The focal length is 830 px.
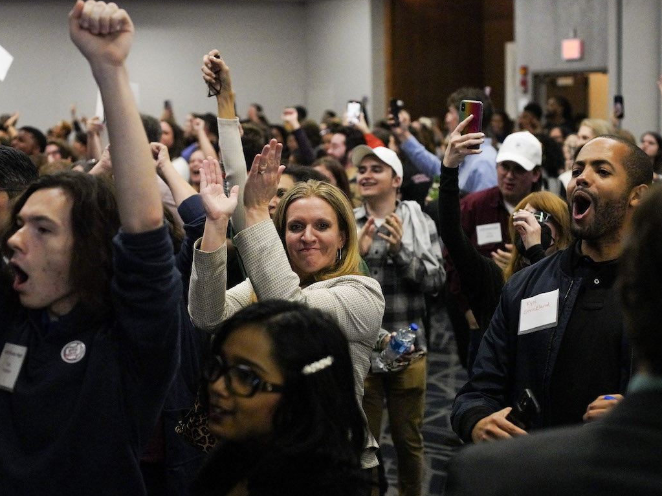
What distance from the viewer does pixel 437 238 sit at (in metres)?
4.14

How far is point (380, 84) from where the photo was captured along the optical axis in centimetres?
1453

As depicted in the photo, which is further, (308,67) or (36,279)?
(308,67)

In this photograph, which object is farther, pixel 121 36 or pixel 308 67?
pixel 308 67

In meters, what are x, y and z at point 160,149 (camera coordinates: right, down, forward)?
(-0.59, -0.34, 2.86)

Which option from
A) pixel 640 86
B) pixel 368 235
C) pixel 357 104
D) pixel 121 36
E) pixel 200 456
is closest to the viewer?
pixel 121 36

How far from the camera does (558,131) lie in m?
9.28

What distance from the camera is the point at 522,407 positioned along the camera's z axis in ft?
6.50

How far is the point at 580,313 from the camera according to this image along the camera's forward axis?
2196 millimetres

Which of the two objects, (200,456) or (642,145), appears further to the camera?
(642,145)

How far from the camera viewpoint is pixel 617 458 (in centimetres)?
94

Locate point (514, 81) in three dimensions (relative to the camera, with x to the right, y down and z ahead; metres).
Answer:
(2.86, -2.61, 12.98)

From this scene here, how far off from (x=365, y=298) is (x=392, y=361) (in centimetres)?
112

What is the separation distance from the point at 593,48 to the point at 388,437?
8099mm

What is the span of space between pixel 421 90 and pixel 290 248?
1309cm

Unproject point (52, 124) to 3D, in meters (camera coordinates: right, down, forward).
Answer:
(-5.03, -2.23, 15.05)

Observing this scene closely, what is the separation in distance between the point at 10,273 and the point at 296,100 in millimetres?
14628

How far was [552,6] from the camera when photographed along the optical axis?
455 inches

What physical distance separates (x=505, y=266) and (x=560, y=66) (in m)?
8.75

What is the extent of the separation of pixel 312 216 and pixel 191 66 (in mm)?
13524

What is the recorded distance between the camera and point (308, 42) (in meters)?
15.8

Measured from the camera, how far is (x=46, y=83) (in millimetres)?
14921

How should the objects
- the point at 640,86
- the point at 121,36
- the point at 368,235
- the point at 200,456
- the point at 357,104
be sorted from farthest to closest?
the point at 640,86
the point at 357,104
the point at 368,235
the point at 200,456
the point at 121,36
